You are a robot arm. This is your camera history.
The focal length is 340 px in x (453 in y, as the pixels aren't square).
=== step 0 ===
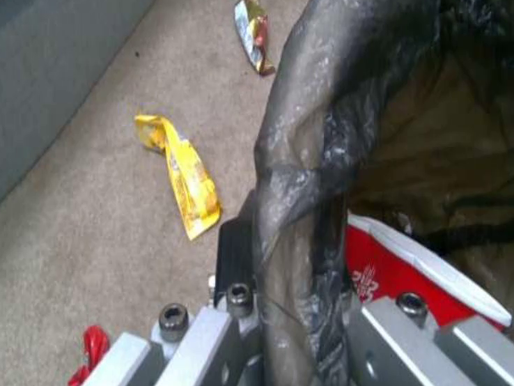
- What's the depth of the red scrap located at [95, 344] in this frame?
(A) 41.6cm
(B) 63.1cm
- (A)
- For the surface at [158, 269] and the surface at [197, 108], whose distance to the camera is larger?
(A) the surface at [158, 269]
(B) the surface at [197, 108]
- (B)
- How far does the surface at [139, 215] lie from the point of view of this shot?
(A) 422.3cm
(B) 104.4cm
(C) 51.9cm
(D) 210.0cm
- (C)
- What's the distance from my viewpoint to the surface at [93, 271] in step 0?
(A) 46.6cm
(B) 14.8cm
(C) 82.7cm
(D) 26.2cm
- (A)
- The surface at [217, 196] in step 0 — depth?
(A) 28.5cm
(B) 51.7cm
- (B)
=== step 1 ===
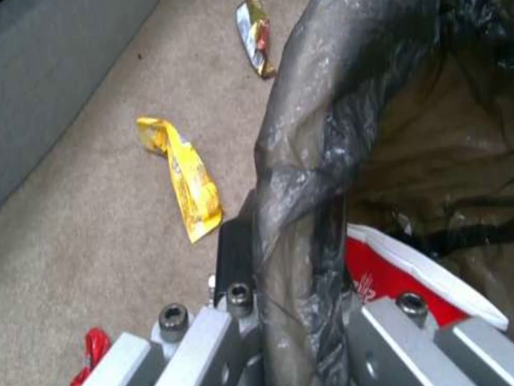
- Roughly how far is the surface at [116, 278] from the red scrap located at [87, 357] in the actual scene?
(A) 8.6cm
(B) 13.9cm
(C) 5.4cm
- (A)
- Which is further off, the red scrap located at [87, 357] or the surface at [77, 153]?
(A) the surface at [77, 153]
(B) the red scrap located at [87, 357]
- (A)
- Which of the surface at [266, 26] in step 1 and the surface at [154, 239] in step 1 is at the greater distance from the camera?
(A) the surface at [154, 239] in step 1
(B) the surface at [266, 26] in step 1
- (B)
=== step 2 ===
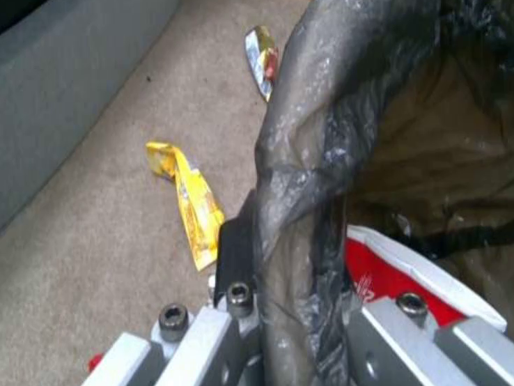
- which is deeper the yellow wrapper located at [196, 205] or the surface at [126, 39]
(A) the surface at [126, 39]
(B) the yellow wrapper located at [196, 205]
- (A)
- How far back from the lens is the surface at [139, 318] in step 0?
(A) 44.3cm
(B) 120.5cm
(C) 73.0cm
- (A)
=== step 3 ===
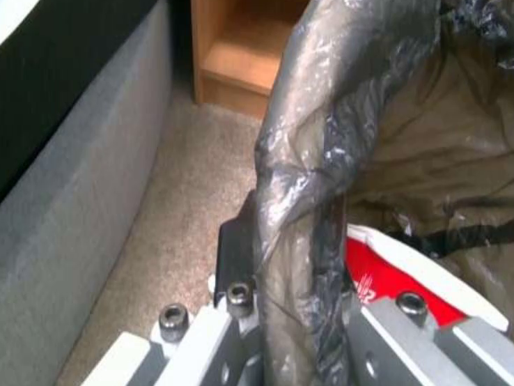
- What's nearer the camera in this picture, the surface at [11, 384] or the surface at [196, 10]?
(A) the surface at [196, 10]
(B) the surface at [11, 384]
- (B)
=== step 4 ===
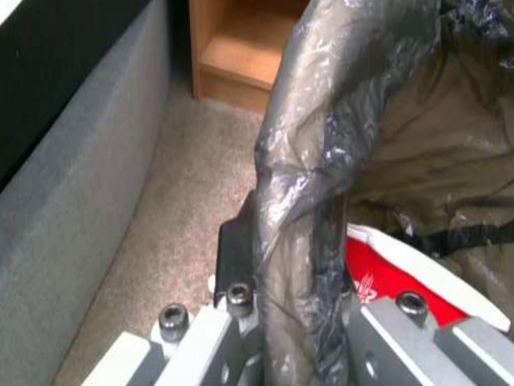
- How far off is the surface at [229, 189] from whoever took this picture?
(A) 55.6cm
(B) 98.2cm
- (A)
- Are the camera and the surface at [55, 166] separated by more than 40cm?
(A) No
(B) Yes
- (A)
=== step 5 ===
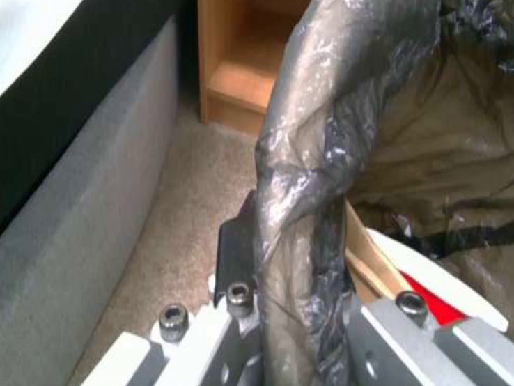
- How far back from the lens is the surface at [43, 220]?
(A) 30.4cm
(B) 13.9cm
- (A)
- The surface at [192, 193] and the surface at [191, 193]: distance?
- 0.2cm.
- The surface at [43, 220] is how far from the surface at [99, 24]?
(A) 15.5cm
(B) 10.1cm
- (A)
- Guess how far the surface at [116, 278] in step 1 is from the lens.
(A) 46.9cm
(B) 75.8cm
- (A)
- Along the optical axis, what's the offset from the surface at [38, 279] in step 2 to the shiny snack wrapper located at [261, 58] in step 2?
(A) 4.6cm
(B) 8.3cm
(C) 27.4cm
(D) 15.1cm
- (C)
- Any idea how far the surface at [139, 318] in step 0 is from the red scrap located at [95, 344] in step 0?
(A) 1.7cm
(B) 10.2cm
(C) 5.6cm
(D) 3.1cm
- (C)
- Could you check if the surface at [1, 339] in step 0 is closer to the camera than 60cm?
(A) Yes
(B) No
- (A)
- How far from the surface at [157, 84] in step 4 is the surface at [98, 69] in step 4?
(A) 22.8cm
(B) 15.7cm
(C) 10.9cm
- (B)
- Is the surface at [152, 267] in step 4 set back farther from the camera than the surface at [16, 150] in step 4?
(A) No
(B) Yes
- (B)
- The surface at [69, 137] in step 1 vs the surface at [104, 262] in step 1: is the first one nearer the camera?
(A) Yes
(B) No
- (B)
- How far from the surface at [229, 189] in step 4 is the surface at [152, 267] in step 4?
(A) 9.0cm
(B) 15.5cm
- (B)
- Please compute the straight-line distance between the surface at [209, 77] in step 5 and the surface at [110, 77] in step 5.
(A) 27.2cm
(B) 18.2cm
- (A)
